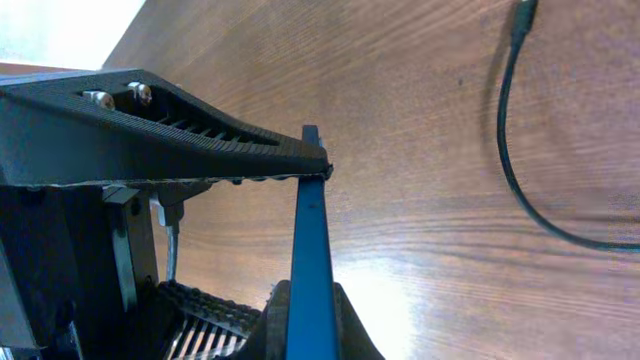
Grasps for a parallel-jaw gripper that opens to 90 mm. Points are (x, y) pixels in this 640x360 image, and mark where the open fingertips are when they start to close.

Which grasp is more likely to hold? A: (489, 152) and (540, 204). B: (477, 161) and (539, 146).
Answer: B

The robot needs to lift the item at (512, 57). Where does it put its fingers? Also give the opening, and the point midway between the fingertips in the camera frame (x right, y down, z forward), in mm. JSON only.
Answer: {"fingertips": [[490, 177], [533, 164]], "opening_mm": 26, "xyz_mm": [122, -5, 203]}

